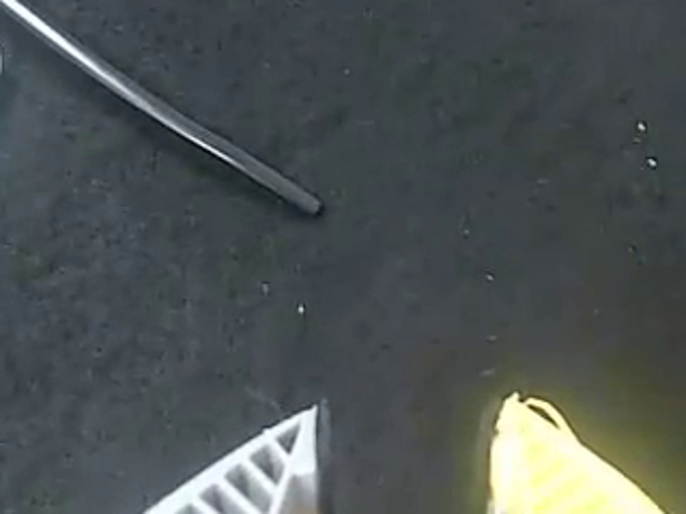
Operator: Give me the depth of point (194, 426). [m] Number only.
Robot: 0.206
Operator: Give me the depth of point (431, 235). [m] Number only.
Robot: 0.229
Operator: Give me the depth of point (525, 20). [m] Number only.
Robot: 0.258
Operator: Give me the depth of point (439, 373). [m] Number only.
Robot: 0.215
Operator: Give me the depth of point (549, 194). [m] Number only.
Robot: 0.236
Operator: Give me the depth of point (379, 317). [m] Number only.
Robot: 0.219
